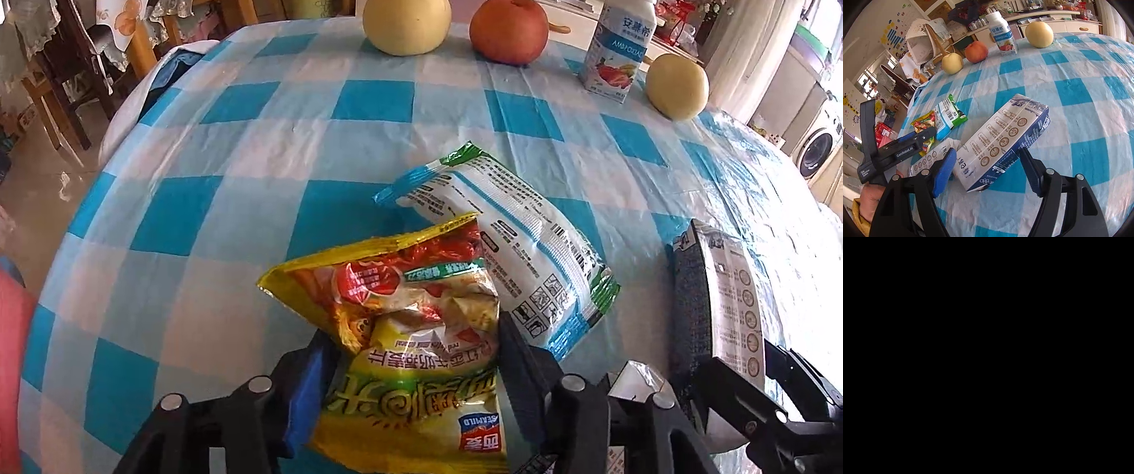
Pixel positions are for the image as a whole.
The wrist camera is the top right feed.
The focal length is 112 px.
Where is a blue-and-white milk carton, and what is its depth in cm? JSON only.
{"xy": [1003, 138], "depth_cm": 12.0}
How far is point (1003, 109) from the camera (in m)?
0.144
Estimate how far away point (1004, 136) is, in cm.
12.1
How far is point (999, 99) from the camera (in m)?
0.197
